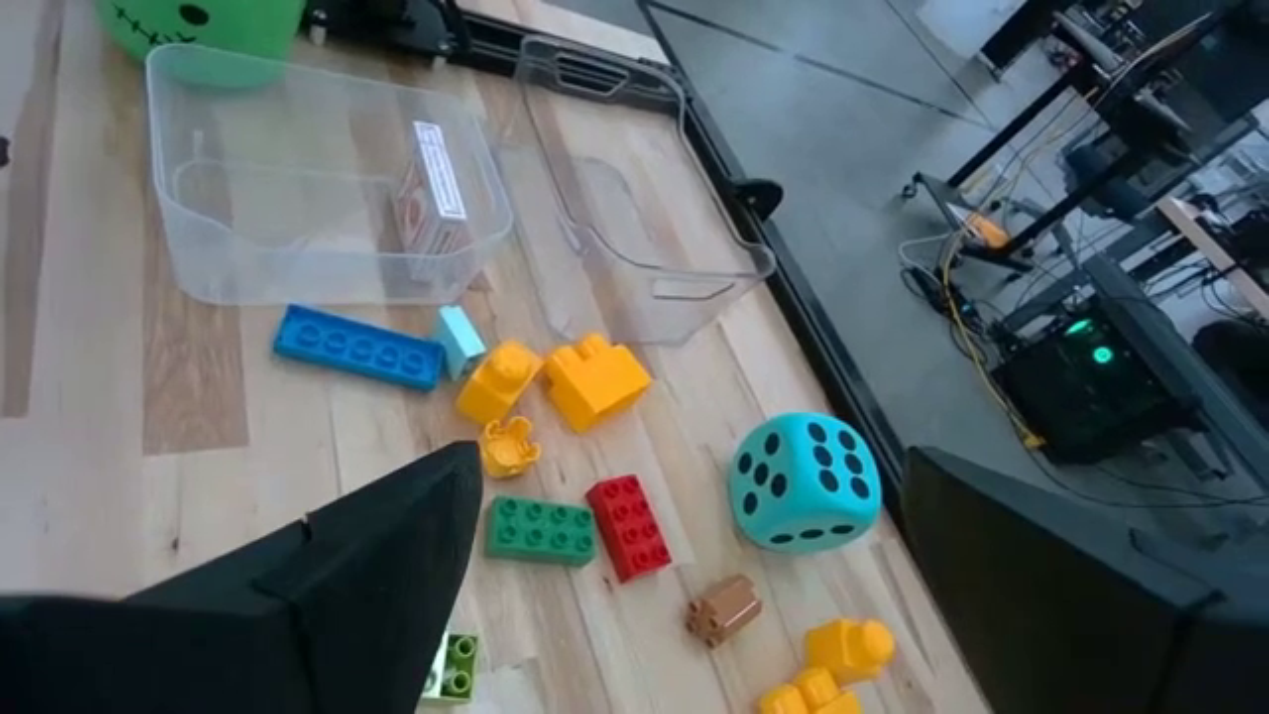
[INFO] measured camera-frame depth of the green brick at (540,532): 384 millimeters.
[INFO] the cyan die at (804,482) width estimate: 108 millimeters.
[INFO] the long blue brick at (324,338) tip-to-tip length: 98 millimeters.
